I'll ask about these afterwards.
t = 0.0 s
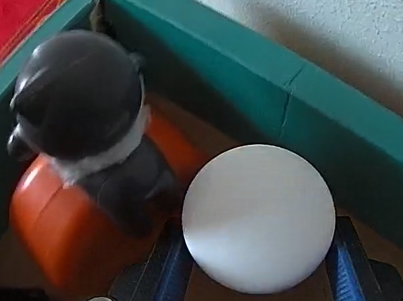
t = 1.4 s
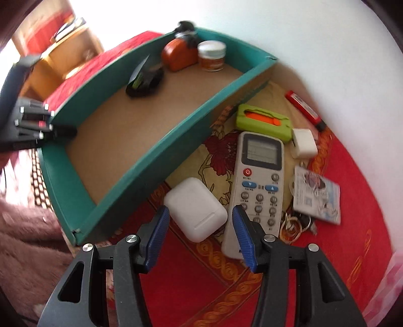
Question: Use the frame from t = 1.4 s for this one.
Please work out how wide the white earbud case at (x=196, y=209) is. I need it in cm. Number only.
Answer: 3.8

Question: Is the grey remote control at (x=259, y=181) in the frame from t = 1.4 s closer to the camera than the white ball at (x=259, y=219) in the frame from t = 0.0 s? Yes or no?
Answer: no

